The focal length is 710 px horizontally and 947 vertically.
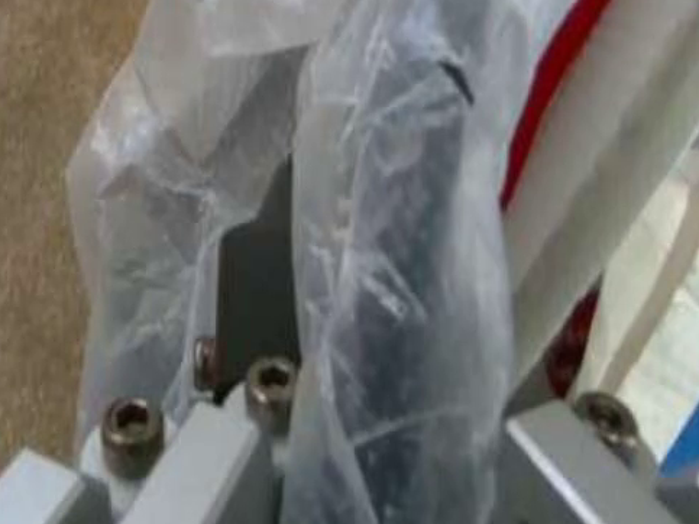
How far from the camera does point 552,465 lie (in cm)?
8.6

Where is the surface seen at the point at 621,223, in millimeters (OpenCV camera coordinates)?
(46, -5, 129)

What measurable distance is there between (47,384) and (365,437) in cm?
34.5

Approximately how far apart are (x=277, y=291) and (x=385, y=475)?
1.35 inches

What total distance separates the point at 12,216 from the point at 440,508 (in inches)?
14.93

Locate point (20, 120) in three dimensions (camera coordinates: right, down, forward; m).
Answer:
(-0.210, -0.068, 0.428)

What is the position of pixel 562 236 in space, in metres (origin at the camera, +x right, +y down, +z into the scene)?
(0.036, -0.004, 0.129)

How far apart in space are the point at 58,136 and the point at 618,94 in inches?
15.42

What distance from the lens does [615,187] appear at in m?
0.13

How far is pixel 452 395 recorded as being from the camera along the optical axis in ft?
0.31

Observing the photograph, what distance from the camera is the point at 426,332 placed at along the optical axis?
9.5 centimetres

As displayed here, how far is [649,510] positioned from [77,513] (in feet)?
0.20

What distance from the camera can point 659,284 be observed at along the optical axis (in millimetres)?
147

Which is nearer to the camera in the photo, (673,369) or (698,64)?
(698,64)

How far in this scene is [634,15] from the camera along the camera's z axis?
0.421 ft

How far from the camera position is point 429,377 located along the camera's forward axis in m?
0.09

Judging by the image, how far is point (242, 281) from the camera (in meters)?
0.12

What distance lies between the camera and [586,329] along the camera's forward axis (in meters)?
0.15
